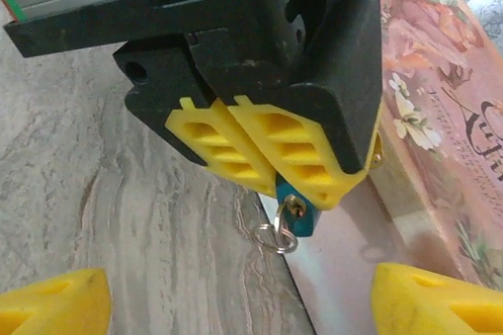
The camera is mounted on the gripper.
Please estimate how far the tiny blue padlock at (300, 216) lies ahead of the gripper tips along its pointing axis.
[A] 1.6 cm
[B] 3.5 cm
B
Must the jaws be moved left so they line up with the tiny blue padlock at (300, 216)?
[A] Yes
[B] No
B
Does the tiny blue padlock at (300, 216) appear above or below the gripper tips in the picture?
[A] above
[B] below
A
